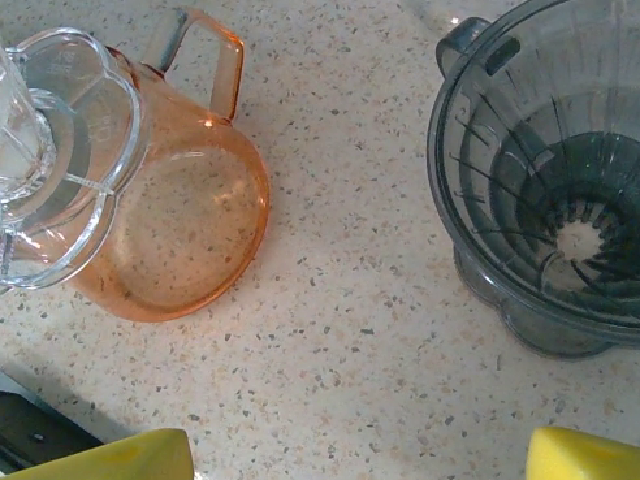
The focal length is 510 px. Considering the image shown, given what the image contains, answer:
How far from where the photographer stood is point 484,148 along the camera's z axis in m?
0.157

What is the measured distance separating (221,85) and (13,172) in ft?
0.361

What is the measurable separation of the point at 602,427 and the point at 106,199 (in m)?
0.186

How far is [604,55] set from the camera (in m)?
0.155

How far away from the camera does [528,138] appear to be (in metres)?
0.171

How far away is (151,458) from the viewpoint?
0.078m

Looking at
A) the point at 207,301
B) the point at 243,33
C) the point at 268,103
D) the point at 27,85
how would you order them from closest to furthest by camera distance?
the point at 27,85 → the point at 207,301 → the point at 268,103 → the point at 243,33

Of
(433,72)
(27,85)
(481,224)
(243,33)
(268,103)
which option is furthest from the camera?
(243,33)

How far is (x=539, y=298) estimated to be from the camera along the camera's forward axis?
0.398 ft

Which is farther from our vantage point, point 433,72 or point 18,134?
point 433,72

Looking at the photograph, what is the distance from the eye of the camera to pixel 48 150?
0.167 metres

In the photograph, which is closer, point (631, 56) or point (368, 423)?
point (631, 56)

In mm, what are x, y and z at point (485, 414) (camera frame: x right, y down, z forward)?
(63, 67, 188)

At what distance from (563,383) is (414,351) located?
0.058 m

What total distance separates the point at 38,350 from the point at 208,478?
0.115m

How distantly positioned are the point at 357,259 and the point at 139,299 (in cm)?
10.5

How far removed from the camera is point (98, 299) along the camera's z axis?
24.0 cm

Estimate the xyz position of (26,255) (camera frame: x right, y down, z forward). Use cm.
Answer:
(-8.8, 0.5, 15.8)

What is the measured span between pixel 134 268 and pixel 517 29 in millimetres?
201

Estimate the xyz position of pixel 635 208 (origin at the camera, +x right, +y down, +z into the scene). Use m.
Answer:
(0.115, -0.012, 0.179)

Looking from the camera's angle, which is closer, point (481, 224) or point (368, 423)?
point (481, 224)

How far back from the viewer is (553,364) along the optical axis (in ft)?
0.612

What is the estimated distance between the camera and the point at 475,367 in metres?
0.195
